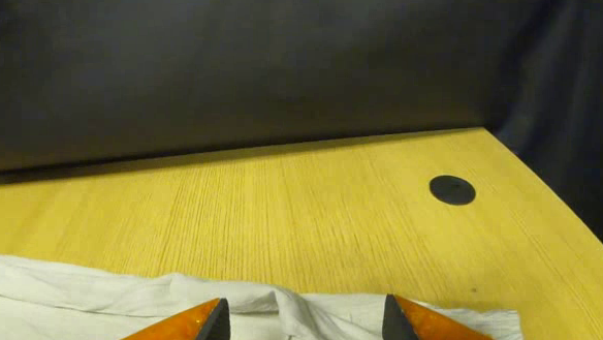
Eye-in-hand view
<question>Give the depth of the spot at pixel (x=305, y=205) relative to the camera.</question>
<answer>14.1 inches</answer>
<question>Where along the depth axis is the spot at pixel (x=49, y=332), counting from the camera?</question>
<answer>7.4 inches</answer>
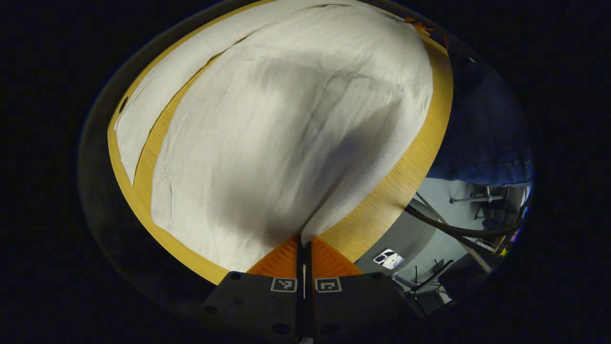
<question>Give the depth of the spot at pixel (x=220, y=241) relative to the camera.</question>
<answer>5.3 inches</answer>
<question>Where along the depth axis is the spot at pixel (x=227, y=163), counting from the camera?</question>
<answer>4.8 inches</answer>
